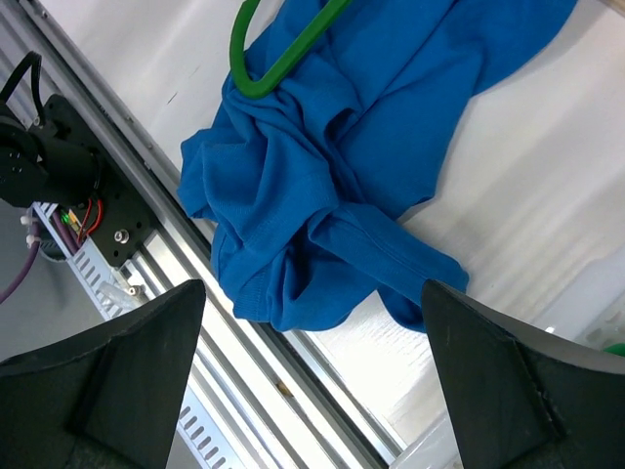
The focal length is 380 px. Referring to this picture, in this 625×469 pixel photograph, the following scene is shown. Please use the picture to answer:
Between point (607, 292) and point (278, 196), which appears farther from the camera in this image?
point (278, 196)

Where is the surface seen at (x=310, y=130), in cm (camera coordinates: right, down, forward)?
(-0.4, -7.6, 26.8)

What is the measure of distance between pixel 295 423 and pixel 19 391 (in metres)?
0.292

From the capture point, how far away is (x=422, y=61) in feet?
0.856

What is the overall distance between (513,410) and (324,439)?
0.262 meters

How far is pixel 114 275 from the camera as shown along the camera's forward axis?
38.5cm

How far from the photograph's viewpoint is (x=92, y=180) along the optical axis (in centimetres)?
37.2

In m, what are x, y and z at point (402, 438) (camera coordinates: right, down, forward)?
(0.065, 0.151, 0.287)

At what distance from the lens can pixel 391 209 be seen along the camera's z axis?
276 millimetres

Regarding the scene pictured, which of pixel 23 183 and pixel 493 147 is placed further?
pixel 23 183

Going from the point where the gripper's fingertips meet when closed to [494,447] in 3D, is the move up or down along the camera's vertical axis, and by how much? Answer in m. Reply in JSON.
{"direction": "down", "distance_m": 0.030}

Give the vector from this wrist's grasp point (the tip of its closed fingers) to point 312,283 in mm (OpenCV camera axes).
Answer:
(-1, 11, 110)

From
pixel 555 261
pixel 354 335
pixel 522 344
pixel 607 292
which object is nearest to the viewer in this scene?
pixel 522 344

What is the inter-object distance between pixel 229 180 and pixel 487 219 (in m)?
0.183

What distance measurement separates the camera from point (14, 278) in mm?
439

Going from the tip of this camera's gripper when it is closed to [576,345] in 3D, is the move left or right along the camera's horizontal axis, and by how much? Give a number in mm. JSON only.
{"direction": "right", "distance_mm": 59}

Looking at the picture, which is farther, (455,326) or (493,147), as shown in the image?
(493,147)

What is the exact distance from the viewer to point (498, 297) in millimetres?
267

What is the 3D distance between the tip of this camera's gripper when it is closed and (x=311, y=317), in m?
0.118

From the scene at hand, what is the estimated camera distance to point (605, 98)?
0.808 feet

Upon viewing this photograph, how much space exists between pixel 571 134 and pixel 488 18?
0.095 m

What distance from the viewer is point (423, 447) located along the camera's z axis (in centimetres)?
18.0

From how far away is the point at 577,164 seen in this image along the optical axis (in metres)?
0.251

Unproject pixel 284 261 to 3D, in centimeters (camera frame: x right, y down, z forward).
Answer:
(-2.3, 1.6, 27.8)

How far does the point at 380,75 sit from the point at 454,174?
0.291ft

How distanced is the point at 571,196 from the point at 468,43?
12.4 centimetres

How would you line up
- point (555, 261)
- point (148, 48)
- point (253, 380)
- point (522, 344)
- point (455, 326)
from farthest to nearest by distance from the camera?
1. point (148, 48)
2. point (253, 380)
3. point (555, 261)
4. point (455, 326)
5. point (522, 344)
